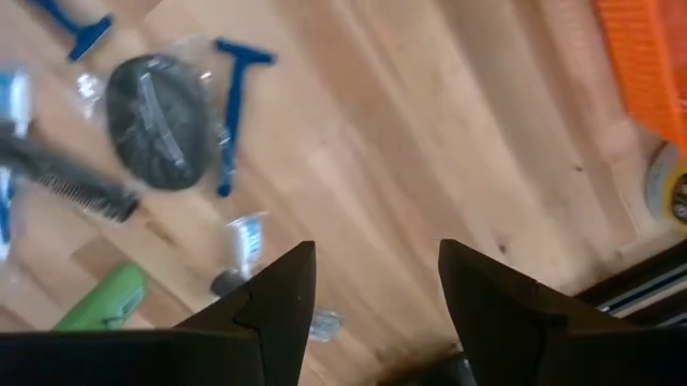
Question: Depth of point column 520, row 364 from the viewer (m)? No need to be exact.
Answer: Approximately 0.07 metres.

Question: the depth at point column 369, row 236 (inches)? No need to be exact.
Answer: Approximately 12 inches.

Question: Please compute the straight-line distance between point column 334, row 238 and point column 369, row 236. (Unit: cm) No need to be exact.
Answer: Approximately 3 centimetres.

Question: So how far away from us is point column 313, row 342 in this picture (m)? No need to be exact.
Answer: Approximately 0.35 metres.

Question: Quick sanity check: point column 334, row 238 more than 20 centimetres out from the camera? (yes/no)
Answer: Yes.

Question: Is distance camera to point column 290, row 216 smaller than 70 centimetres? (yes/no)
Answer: Yes.

